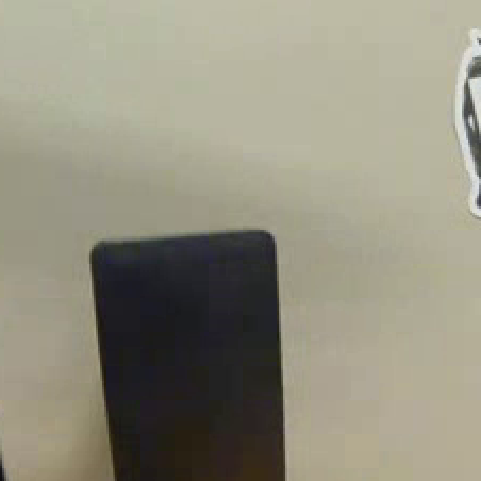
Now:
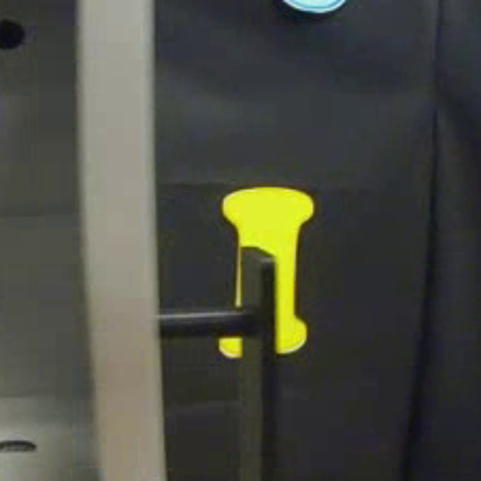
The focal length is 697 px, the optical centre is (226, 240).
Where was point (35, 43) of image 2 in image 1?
out of view
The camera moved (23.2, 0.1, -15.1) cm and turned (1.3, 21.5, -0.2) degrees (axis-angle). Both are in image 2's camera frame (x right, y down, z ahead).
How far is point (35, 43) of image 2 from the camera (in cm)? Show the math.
In image 1: out of view, so can't triangulate
Estimated depth ≈ 76.0 cm
